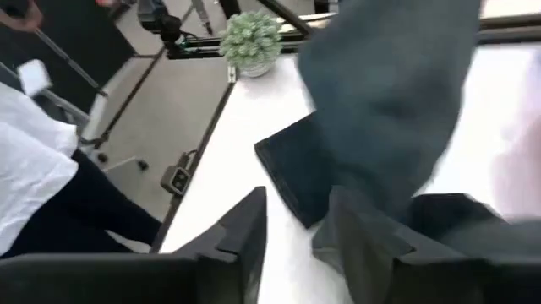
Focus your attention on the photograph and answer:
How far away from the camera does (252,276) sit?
74mm

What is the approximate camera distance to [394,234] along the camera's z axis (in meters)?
0.067

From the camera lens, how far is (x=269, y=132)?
0.590 m

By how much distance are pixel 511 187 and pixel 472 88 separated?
21.6 centimetres

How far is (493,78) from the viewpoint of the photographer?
20.81 inches

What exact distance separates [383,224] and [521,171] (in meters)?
0.494

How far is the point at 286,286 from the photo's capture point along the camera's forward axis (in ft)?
1.320

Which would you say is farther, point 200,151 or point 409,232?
point 200,151

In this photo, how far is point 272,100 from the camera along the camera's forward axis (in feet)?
2.124

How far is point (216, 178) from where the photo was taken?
55.3 cm

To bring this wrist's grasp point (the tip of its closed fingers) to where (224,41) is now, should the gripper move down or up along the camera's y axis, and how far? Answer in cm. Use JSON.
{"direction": "up", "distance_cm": 29.4}

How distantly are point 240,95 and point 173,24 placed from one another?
12.95 inches

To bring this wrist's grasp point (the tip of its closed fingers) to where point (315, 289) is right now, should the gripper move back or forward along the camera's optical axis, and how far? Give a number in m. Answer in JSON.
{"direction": "forward", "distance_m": 0.282}

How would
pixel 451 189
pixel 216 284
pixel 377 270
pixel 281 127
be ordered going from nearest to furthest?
pixel 216 284
pixel 377 270
pixel 451 189
pixel 281 127

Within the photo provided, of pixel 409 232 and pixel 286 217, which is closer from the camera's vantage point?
pixel 409 232

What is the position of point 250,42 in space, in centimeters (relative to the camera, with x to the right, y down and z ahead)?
(-5.1, -26.3, 64.7)

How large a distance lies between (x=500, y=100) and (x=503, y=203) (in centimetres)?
21.1

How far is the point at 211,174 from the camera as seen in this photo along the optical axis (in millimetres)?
562

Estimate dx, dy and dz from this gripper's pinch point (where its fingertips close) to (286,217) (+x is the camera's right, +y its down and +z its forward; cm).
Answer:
(1.3, 9.1, 35.6)

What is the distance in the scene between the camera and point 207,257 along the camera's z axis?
1.63 inches

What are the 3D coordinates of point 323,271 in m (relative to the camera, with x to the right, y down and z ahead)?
(0.076, 0.175, 0.402)

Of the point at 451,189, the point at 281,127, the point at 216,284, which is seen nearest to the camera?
the point at 216,284

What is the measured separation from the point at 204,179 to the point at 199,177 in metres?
0.013

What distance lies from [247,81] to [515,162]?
0.568 m

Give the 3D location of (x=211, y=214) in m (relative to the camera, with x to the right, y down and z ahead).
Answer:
(-0.112, 0.113, 0.506)

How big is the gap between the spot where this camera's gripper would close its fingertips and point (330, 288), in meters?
0.336

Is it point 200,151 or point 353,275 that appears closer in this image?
point 353,275
